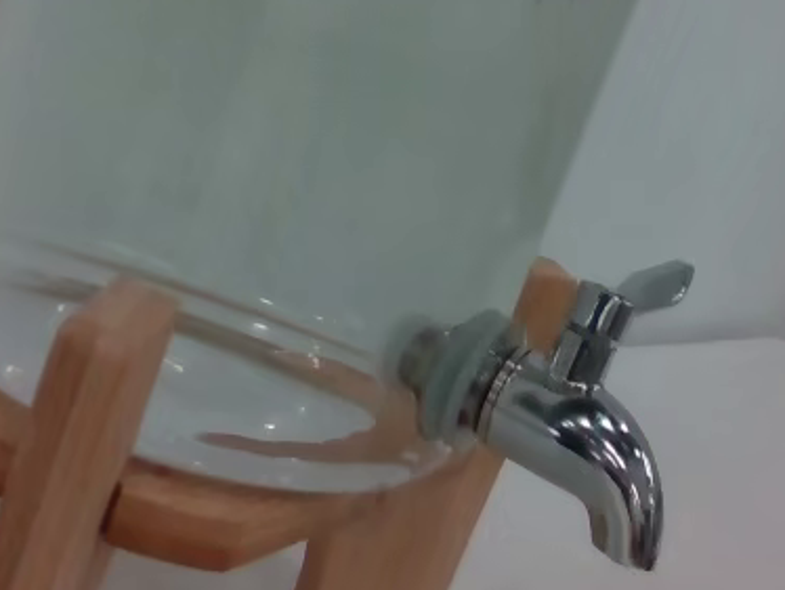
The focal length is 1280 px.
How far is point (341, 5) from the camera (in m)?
0.256
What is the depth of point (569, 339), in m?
0.275
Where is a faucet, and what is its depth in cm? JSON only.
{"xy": [540, 408], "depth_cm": 27.1}
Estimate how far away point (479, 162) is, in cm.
27.3
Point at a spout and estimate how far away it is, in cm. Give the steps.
Location: (582, 441)
Edge pixels: (504, 376), (662, 526)
Size in the image = √((662 − 504)² + (526 − 376)²) = 218 px
Real size ≈ 4.4 cm
Depth = focal length × real size / size in the image = 1280 × 4.4 / 218 = 25.8 cm
